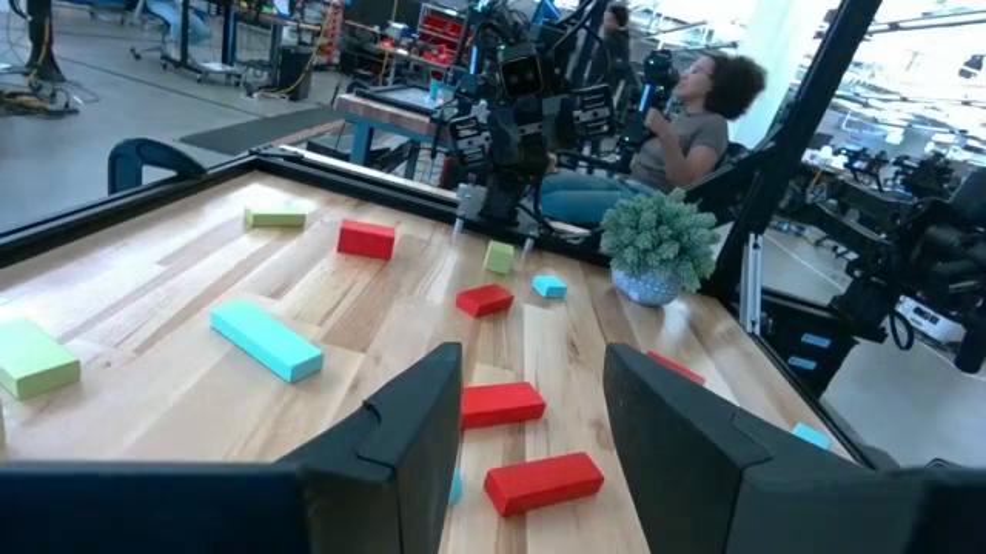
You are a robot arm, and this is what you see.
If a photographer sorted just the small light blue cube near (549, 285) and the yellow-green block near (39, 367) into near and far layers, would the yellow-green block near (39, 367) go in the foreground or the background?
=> the foreground
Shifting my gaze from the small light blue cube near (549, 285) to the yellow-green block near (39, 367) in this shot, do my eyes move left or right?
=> left
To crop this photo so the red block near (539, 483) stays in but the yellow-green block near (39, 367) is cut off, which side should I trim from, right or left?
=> left
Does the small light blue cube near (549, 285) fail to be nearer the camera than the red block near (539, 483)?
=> yes
